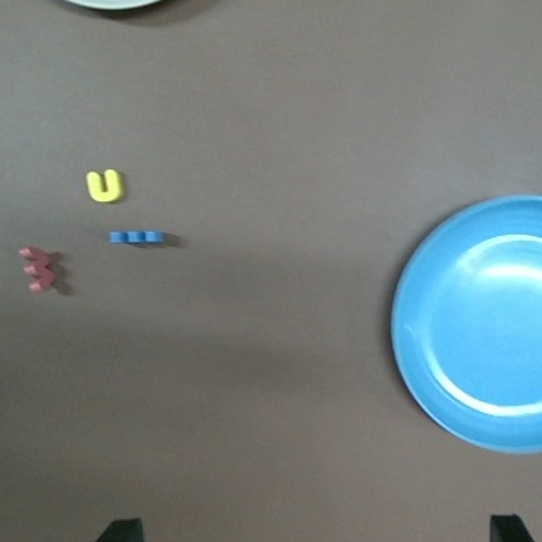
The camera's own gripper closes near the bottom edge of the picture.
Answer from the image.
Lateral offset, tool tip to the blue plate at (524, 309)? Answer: 14.6 cm to the right
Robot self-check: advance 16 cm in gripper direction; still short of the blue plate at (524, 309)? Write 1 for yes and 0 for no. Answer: 1
